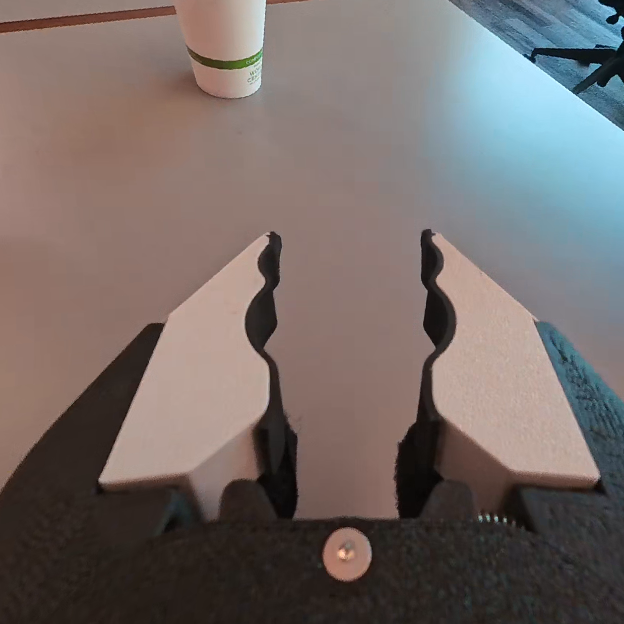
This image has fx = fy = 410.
* **pixel x=545, y=393 z distance from camera:** 7.3 centimetres
* **camera range to pixel x=69, y=355:** 25.8 centimetres
* **sensor-to-white paper cup at x=223, y=18 distance:** 31.5 centimetres
* **pixel x=541, y=221 observed depth:** 33.1 centimetres
* **camera-nearest of pixel x=173, y=350 and pixel x=299, y=164:** pixel x=173, y=350
* **sensor-to-grey table at x=448, y=128 distance:** 38.5 centimetres
